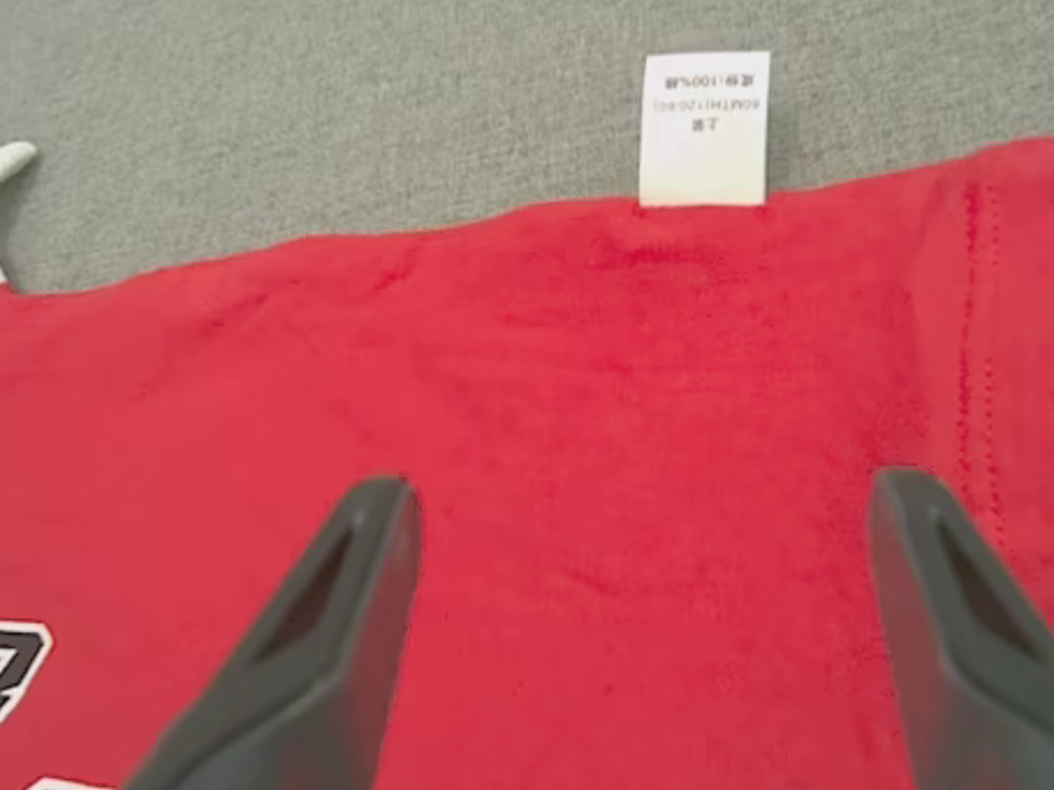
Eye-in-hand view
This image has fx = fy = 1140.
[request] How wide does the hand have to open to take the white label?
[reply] 2.5 centimeters
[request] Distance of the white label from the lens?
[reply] 23.3 centimeters
